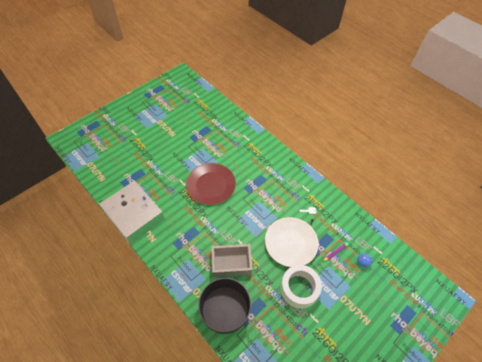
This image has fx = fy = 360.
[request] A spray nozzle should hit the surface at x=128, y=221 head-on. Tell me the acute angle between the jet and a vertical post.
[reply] About 0°
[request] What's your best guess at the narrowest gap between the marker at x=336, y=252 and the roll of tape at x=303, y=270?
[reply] About 58 mm
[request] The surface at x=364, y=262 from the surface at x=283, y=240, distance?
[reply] About 239 mm
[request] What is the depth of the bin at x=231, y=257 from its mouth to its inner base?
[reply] About 35 mm
